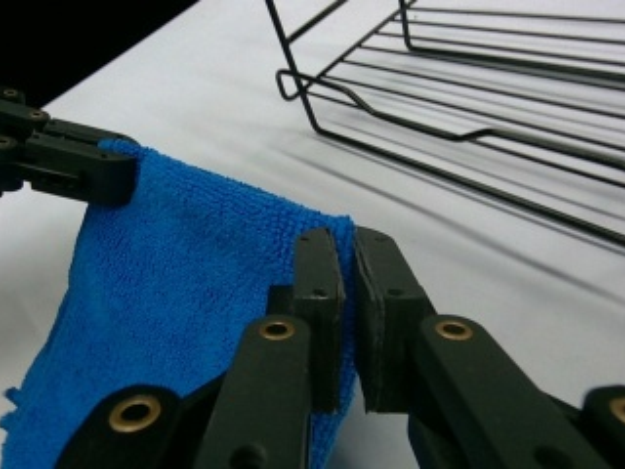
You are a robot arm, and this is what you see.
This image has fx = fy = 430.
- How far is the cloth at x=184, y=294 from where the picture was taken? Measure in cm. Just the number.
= 16.2
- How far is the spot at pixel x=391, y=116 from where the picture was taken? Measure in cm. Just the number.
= 27.4
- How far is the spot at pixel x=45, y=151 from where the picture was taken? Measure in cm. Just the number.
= 16.3
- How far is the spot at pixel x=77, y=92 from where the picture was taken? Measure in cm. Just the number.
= 48.3
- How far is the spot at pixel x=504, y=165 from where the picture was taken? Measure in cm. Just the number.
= 22.3
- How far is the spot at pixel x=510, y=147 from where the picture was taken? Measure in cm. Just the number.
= 22.9
